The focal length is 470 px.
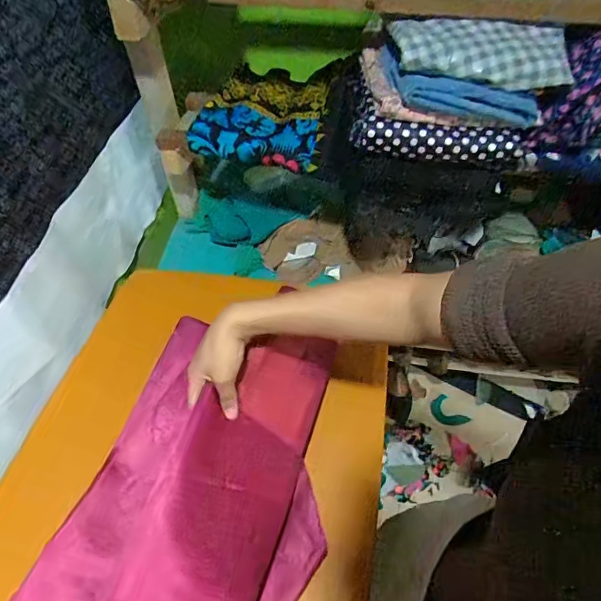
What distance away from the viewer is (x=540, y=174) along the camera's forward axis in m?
0.738

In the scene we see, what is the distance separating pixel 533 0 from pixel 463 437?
106.9cm

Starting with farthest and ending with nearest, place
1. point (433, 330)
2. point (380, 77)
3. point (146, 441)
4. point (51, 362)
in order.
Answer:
point (51, 362)
point (380, 77)
point (146, 441)
point (433, 330)

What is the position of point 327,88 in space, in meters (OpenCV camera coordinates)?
(0.049, -0.381, 0.840)

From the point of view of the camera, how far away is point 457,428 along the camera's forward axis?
1343 millimetres

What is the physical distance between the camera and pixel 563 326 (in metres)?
0.336

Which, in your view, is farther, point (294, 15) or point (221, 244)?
point (221, 244)

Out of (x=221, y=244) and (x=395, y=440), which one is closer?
(x=221, y=244)

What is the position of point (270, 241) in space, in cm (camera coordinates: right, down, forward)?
(-6.1, -12.3, 96.6)

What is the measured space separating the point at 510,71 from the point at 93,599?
2.566 feet

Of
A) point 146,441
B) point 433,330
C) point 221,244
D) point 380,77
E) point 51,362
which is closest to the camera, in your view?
point 433,330

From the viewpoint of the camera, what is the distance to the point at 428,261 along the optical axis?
97.0 cm

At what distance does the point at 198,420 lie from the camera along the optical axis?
490 millimetres

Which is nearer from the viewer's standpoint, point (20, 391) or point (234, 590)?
point (234, 590)

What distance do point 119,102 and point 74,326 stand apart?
0.405 metres

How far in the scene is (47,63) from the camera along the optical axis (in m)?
0.667

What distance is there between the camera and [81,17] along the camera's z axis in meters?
0.693

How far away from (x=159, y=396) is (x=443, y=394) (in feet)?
3.232

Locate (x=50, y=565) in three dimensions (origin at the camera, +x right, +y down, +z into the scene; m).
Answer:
(-0.282, 0.299, 0.527)

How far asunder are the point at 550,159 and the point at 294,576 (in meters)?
0.674

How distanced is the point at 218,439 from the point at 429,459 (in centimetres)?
95.4

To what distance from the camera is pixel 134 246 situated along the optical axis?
1022mm

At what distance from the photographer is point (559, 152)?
27.39 inches
